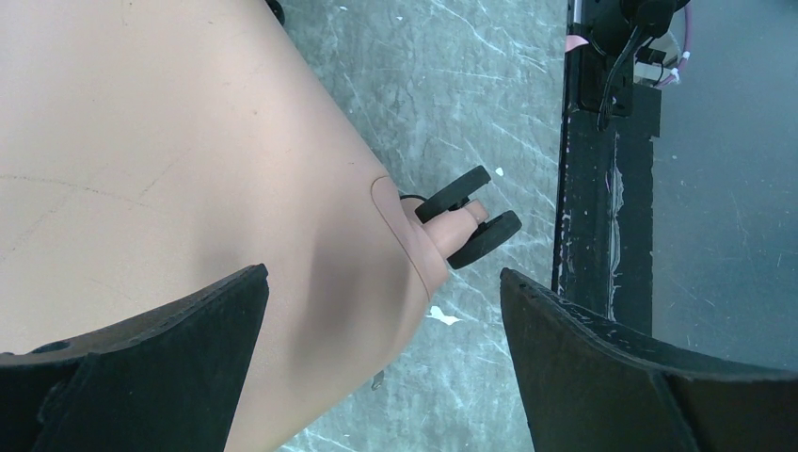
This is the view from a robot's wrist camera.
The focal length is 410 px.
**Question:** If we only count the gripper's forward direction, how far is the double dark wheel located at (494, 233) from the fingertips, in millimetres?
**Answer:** ~74 mm

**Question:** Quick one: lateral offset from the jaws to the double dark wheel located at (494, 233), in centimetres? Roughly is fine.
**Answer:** Right 6 cm

